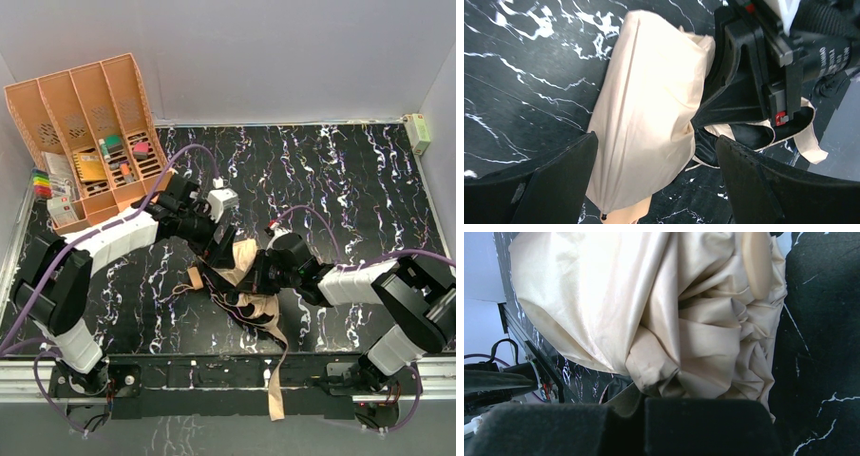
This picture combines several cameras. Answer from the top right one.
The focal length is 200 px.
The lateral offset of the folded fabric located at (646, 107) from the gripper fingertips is 0.6 centimetres left.
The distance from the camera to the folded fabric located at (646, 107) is 14.0 centimetres.
